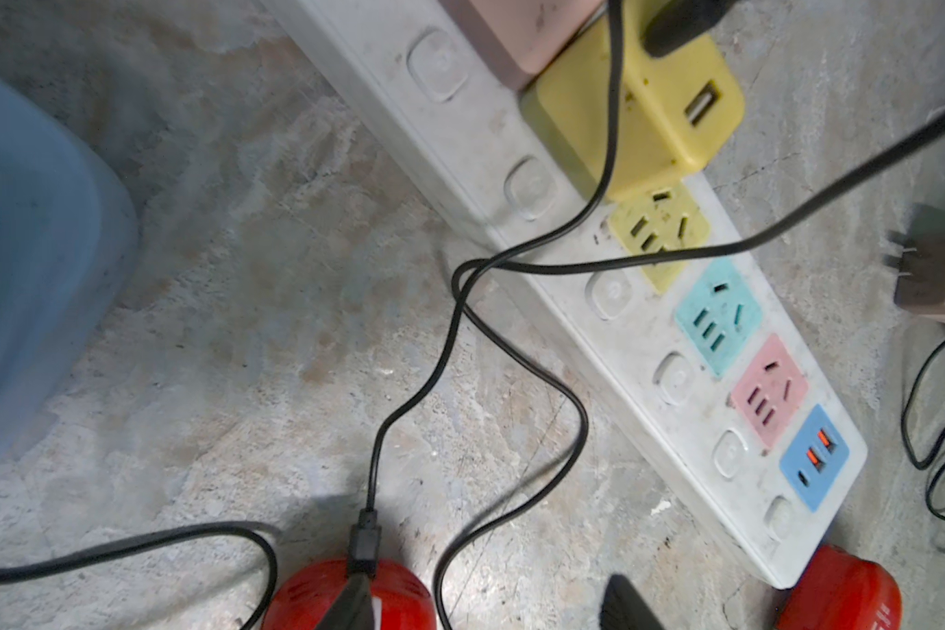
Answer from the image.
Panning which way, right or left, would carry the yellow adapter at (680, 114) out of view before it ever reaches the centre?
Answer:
left
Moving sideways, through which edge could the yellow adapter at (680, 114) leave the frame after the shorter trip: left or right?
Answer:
right
